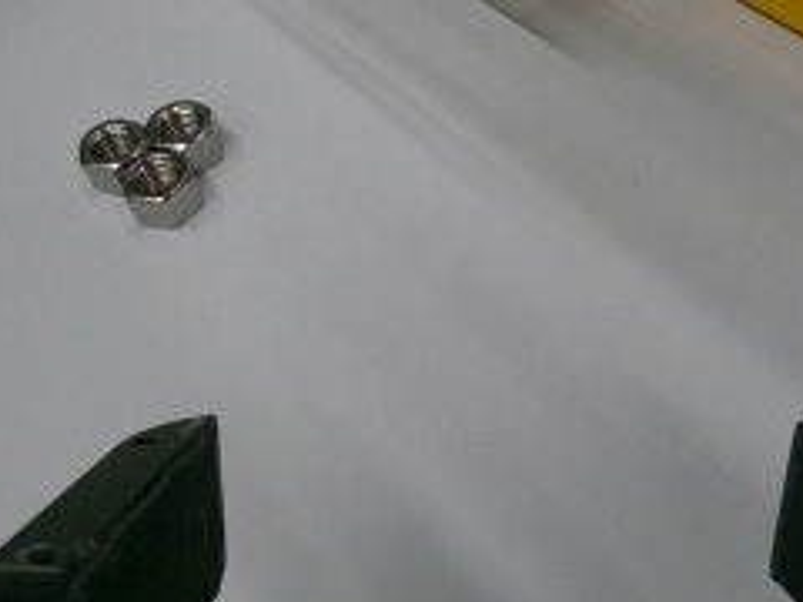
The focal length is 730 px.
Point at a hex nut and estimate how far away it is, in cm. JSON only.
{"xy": [165, 192], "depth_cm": 22.0}
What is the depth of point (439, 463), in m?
0.182
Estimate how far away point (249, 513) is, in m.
0.180
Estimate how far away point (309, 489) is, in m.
0.182
